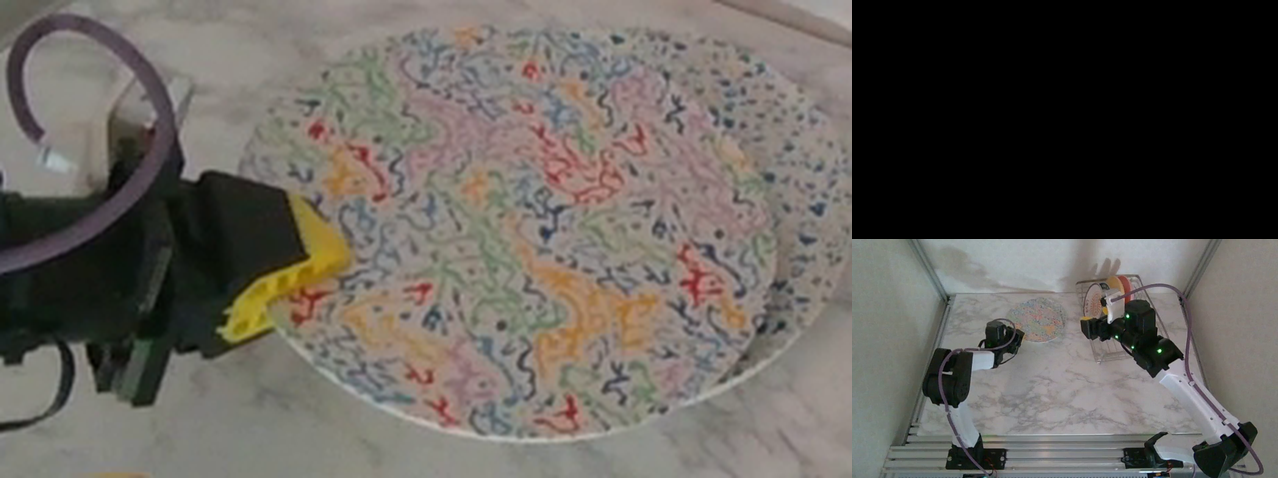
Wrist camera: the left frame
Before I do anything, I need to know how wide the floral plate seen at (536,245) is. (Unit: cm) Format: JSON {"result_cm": 20.0}
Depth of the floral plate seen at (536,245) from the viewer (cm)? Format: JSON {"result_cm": 51.3}
